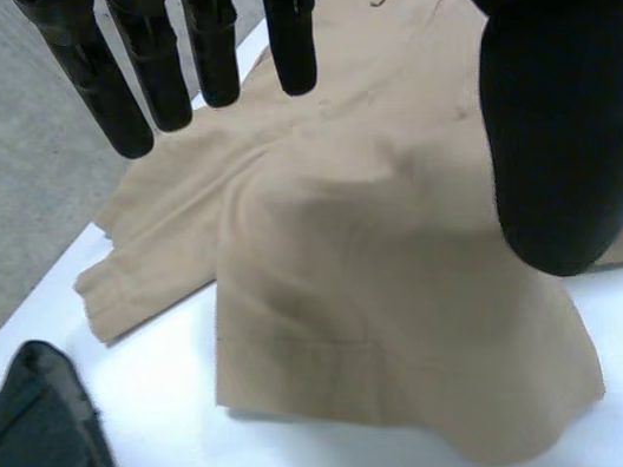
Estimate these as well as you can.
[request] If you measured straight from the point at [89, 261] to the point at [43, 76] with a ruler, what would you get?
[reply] Around 9.3 inches
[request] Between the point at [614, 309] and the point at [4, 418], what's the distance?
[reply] Around 15.2 inches
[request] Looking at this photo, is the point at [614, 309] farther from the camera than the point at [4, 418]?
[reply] No
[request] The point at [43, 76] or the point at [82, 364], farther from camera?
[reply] The point at [43, 76]
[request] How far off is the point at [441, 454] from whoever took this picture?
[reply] Around 6.8 inches
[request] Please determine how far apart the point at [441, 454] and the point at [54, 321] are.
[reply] Around 16.4 inches
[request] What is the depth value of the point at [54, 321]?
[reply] Around 17.9 inches
